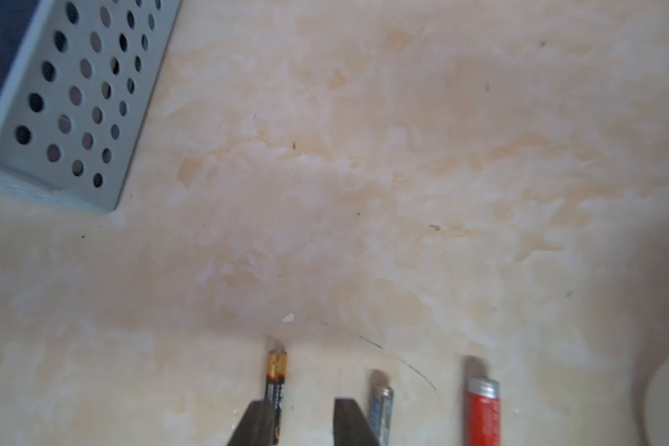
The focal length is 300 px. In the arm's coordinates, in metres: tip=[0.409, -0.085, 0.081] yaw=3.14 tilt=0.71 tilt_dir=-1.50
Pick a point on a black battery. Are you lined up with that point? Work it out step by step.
Black battery: pixel (276, 388)
Where the gripper would land if lowered vertically: (306, 376)
Offset right in the image: about -0.015 m
Offset up in the image: about -0.004 m
Image right, in the arm's axes = (cos(yaw), sin(yaw)) = (cos(3.14), sin(3.14)) = (-1.000, 0.002)
Image up, in the arm's axes = (-sin(yaw), cos(yaw)) = (-0.002, -1.000)
Move = offset right * image right + offset up * image up = -0.015 * (-1.000, 0.002) + (-0.004) * (-0.002, -1.000) = (0.015, 0.004) m
New position = tip + move = (0.409, -0.085) + (0.015, 0.004) = (0.424, -0.081) m
Length of the move = sqrt(0.015^2 + 0.004^2) = 0.016 m
Lined up (within 0.02 m)? 0.016 < 0.02, so yes
